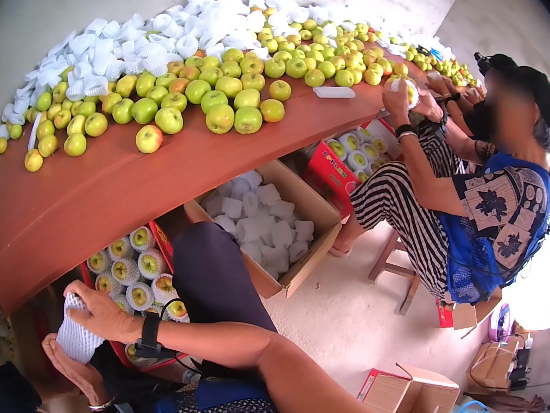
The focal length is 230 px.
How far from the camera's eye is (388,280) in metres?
0.879

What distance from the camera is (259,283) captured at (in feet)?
1.946

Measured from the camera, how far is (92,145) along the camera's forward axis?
433 millimetres

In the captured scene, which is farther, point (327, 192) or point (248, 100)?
point (327, 192)

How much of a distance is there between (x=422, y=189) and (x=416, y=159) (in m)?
0.075

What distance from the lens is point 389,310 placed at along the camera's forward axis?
2.743 feet

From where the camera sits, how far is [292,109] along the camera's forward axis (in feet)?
1.948

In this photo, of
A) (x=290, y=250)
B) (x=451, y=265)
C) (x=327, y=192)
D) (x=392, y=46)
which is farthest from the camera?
(x=392, y=46)

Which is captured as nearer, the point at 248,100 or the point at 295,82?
the point at 248,100

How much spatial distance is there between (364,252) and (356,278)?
118mm

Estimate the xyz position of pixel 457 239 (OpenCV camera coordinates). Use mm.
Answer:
(484, 79, 459)

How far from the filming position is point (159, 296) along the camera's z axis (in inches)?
20.14

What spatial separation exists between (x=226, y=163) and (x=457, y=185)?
51.9 cm

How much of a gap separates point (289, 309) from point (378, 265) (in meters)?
0.422

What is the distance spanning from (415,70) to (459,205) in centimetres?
118.7

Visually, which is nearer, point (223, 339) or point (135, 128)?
point (223, 339)

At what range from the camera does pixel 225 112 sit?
45.8cm

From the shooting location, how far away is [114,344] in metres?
0.397

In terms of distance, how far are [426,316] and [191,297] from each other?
43.27 inches

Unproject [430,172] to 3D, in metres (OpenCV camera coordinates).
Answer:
(0.369, -0.086, 0.451)

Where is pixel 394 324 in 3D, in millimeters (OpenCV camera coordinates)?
(537, 510, 818)

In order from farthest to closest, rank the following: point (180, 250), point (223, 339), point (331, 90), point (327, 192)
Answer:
1. point (327, 192)
2. point (331, 90)
3. point (180, 250)
4. point (223, 339)

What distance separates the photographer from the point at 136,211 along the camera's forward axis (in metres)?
0.415
